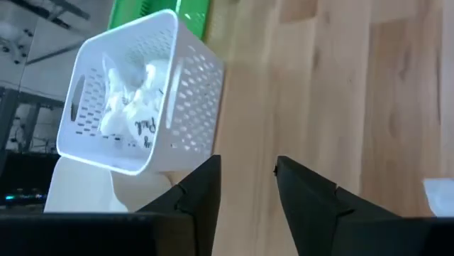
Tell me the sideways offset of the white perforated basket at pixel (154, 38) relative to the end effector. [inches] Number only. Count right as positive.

-3.6

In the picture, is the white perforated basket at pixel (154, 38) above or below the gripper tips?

above

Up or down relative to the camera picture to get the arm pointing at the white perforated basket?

up

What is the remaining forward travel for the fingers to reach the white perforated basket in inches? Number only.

6.8

